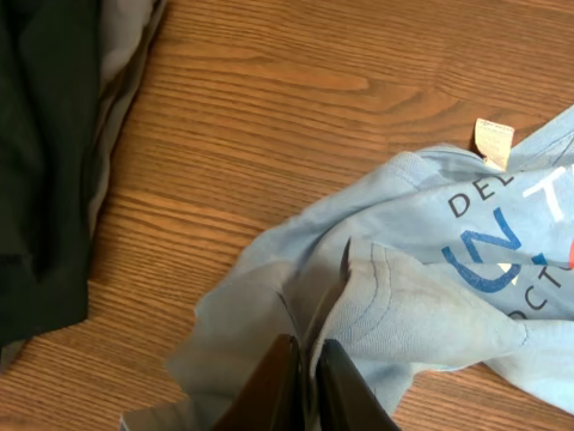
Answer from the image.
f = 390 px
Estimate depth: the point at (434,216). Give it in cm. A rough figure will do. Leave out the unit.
24

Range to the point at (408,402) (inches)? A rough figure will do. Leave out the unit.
9

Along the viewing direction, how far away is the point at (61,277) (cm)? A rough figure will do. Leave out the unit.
22

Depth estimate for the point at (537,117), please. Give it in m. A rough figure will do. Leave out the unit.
0.27

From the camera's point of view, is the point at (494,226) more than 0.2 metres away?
Yes.

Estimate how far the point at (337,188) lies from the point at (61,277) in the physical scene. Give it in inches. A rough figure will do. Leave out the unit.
7

